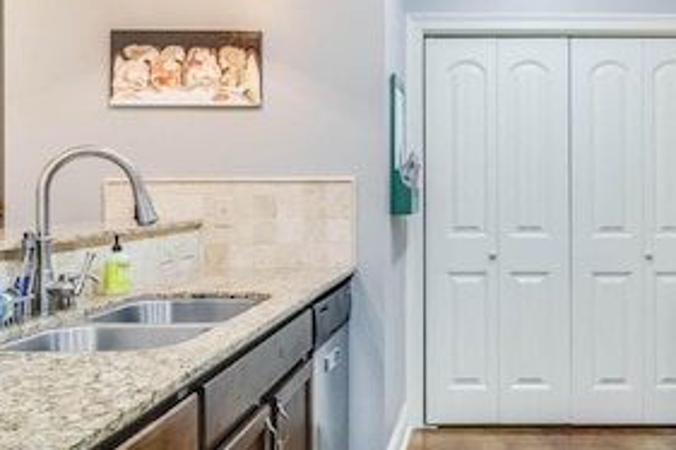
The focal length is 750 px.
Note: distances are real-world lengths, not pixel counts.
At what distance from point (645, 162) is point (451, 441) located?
5.46ft

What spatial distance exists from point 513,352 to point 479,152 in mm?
1020

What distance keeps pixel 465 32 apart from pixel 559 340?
1606 millimetres

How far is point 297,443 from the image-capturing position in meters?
2.21

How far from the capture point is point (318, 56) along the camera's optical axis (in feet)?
9.89

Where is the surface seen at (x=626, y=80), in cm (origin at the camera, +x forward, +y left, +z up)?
(352, -143, 72)

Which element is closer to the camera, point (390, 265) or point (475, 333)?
point (390, 265)

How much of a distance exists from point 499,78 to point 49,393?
283 centimetres

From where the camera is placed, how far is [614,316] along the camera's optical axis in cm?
359

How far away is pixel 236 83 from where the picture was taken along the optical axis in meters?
3.06

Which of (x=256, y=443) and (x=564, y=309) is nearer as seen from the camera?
(x=256, y=443)

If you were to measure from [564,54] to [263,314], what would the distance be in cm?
233

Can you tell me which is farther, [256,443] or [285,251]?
[285,251]

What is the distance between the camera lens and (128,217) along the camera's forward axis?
10.5 ft

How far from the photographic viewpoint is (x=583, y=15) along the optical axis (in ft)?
11.4

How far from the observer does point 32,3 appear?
3203 mm

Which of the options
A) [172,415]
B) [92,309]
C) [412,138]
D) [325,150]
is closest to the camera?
[172,415]

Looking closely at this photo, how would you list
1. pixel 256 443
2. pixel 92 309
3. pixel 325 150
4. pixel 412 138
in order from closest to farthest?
pixel 256 443
pixel 92 309
pixel 325 150
pixel 412 138

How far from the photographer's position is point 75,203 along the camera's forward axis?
324cm

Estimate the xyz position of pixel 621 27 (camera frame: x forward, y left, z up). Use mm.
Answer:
(3447, -1379, 964)

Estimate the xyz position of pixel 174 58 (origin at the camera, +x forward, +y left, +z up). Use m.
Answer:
(3.11, 0.62, 0.65)

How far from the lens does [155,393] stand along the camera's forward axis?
1.25m

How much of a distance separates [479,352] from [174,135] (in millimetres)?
1768
